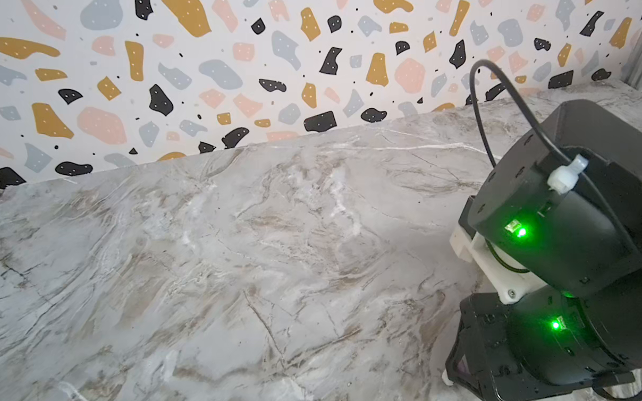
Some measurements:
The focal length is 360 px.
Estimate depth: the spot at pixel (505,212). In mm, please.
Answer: 146 mm.
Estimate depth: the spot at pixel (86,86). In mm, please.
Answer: 557 mm.
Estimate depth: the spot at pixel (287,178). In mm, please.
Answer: 548 mm.
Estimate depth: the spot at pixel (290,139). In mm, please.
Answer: 627 mm.
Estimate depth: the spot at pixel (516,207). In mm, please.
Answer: 142 mm.
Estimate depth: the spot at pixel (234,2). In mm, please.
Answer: 535 mm.
